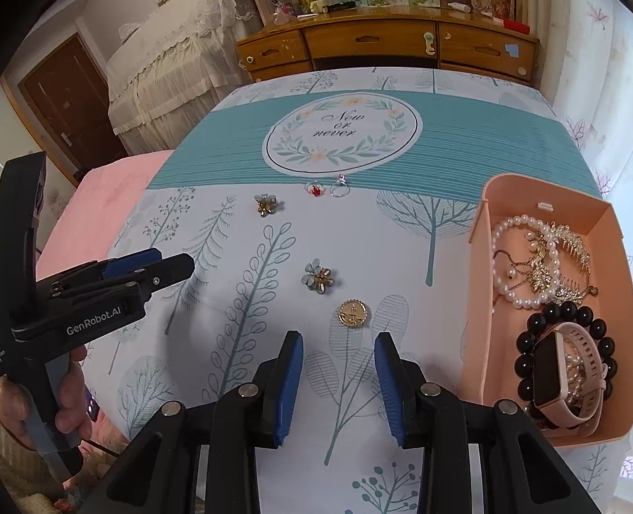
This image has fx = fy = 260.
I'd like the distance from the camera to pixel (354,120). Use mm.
It's 306mm away.
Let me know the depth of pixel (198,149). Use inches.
Close to 15.5in.
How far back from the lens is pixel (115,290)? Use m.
0.105m or so.
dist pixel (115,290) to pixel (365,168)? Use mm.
I'd say 235mm.
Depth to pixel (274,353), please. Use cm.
Approximately 17.8cm.
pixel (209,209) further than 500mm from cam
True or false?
False.
